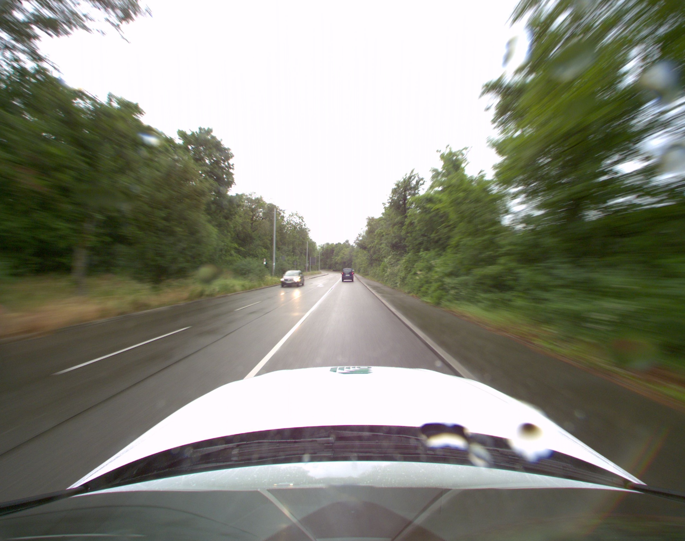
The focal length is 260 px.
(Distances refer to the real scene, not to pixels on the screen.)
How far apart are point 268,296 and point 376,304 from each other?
707 cm

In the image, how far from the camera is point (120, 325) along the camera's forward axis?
28.1 feet

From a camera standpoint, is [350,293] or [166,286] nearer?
[166,286]

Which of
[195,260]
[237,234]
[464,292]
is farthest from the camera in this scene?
[237,234]

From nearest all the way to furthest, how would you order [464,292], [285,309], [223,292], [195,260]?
[464,292] < [285,309] < [195,260] < [223,292]

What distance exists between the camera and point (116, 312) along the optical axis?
8.37m

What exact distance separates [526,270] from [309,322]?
616cm

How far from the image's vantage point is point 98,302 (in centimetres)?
788

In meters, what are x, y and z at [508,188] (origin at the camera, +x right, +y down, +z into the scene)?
(3.46, -1.71, 5.49)

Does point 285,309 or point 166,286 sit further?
point 166,286

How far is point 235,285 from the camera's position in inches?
686

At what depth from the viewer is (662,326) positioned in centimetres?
363

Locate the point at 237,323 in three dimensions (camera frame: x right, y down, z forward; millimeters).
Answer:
(-3183, 1563, 7430)

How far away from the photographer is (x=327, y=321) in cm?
752

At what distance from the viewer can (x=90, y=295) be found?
898cm

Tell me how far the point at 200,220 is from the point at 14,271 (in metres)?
6.64

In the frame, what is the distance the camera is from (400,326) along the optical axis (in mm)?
6810

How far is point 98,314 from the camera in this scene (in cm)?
781

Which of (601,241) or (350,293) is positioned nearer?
(601,241)

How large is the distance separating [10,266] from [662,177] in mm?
15687

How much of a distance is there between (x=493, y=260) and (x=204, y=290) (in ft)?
44.3

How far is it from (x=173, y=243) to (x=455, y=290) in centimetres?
1323

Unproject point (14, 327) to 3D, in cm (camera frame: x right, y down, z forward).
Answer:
(-490, 85, 378)
